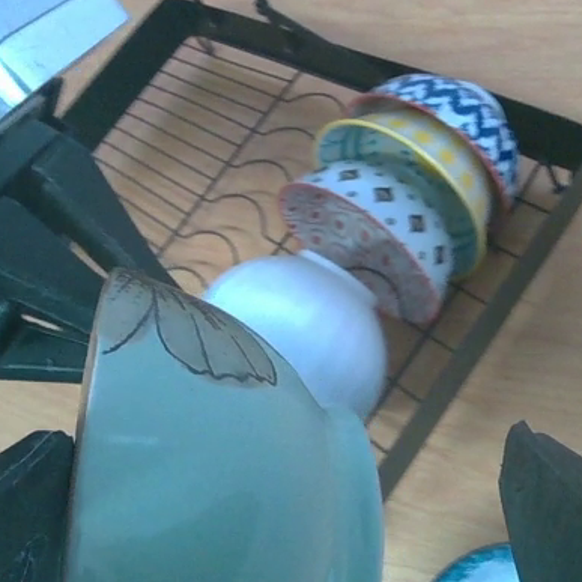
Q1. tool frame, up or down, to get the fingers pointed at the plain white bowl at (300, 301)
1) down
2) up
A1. 1

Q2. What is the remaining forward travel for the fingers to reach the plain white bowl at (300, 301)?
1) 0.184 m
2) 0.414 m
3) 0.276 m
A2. 1

